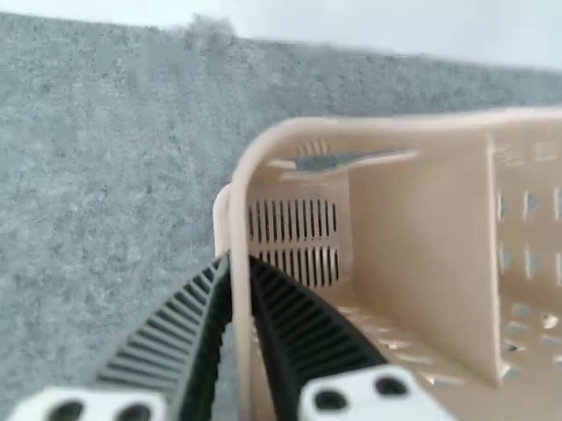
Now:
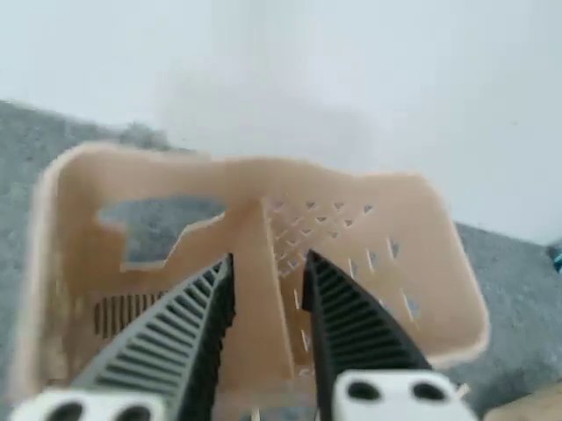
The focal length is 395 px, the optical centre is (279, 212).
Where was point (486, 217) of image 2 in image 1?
out of view
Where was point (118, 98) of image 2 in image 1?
out of view
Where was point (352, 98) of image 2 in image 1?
out of view
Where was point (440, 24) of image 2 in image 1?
out of view
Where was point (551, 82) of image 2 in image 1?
out of view
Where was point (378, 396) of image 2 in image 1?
on the gripper
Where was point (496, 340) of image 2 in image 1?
out of view
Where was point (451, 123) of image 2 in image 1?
out of view
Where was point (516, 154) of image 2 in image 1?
out of view
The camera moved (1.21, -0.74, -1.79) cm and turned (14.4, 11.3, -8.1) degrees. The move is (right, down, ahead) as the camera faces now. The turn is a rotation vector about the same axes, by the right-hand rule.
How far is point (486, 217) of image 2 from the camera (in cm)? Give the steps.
Same point in image 1: out of view, so can't triangulate
Depth by eye ≈ 42.4 cm
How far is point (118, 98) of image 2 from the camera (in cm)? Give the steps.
Same point in image 1: out of view, so can't triangulate
Depth by eye ≈ 30.0 cm
